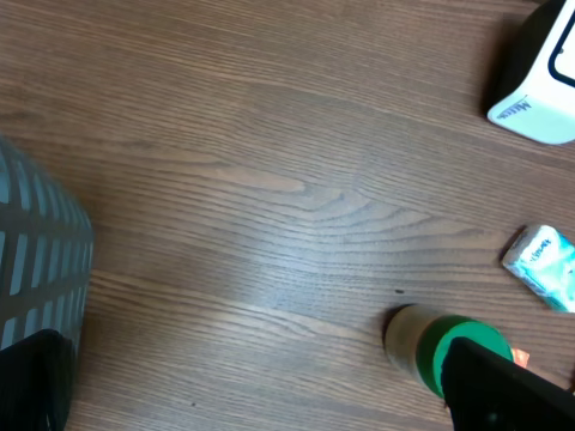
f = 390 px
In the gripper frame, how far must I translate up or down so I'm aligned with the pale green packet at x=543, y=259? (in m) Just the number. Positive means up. -0.123
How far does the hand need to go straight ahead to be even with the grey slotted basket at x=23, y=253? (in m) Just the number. 0.078
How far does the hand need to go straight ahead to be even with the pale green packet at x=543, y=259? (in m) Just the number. 0.238
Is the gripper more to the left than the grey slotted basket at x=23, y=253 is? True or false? False.
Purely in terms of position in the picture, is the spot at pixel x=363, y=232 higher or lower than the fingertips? Higher.
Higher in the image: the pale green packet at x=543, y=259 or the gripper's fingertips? The pale green packet at x=543, y=259.
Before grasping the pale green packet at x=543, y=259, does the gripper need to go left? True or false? False.
